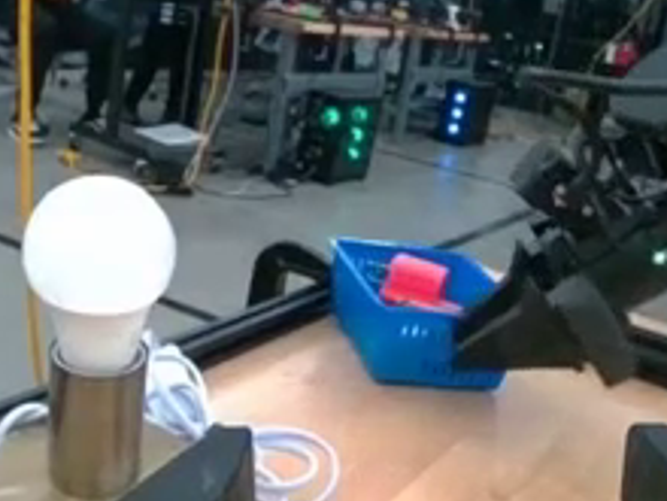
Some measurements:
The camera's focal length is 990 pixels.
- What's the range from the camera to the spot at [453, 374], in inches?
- Estimated at 25.8 inches.
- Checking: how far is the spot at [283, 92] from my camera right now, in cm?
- Roughly 426.2 centimeters from the viewpoint.
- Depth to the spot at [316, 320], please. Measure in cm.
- 74.6 centimeters or so.
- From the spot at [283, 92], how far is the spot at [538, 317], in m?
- They're about 3.789 meters apart.
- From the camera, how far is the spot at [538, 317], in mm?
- Close to 555 millimeters.
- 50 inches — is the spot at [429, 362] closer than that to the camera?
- Yes
